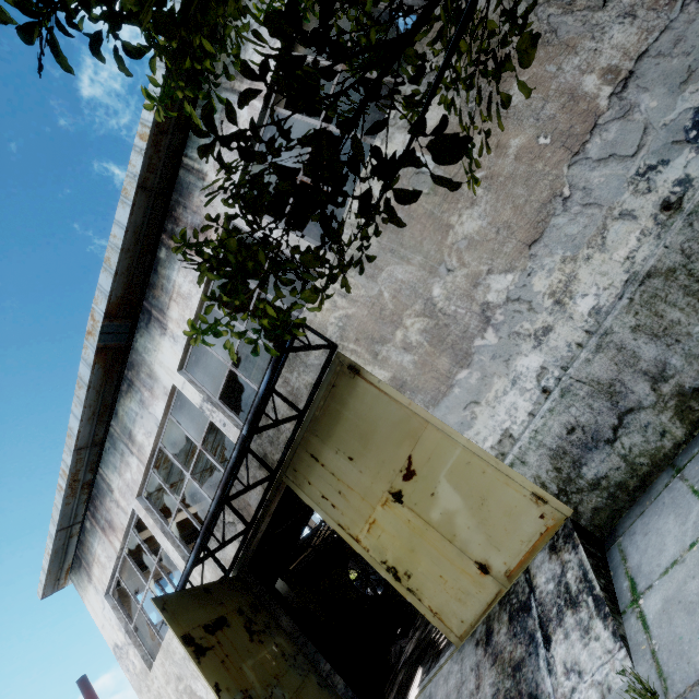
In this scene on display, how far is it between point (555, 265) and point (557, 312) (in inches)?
23.2

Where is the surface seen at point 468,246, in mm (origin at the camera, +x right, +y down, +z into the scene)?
(1654, -1441, 4879)

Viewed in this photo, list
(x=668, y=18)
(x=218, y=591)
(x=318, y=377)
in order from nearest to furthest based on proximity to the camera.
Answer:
(x=668, y=18), (x=318, y=377), (x=218, y=591)

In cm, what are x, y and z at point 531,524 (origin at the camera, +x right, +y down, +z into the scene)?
(242, 234, 466)

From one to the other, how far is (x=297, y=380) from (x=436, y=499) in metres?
3.09

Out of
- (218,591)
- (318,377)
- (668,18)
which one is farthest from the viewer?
(218,591)

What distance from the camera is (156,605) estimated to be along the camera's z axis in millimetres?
5113

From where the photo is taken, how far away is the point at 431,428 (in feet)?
17.3

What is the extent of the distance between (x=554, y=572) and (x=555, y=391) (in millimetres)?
2144

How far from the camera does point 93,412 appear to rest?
373 inches

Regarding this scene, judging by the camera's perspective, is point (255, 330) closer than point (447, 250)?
Yes

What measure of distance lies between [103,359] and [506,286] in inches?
374

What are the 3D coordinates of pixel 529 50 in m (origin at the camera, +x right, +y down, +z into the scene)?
(1.09, -1.81, 2.11)

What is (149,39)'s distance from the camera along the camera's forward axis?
319 centimetres

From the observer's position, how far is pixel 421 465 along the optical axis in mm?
5375

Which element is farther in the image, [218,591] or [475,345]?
[218,591]

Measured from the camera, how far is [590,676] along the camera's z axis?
9.80ft

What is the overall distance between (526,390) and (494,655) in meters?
3.35

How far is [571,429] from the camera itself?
4.39 metres

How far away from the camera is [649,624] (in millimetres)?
2814

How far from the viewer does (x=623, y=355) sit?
4.10m

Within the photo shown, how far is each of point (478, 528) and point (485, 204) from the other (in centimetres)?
452

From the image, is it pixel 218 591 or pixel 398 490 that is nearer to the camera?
pixel 398 490
